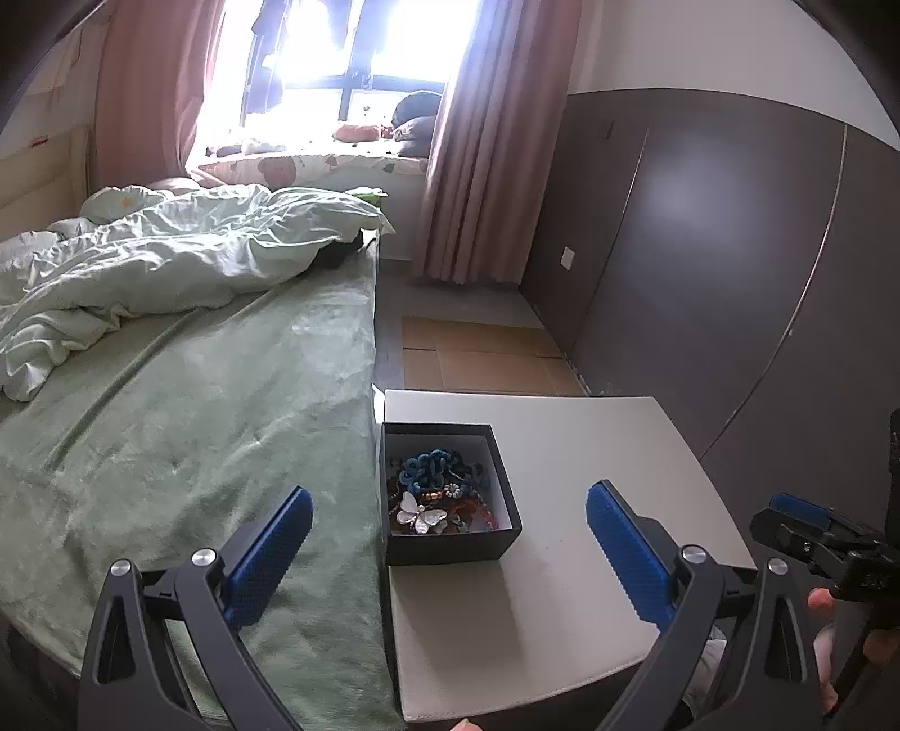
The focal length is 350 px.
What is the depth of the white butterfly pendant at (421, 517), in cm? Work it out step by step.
Physical size ~ 3.6 cm
Edges: (400, 506), (439, 526)
Apparent size = sqrt((439 - 400)**2 + (526 - 506)**2) = 44 px
Distance = focal length * physical size / apparent size = 350 * 3.6 / 44 = 28.6 cm
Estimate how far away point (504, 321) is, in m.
1.612
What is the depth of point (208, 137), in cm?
142.9
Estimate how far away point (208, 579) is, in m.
0.054
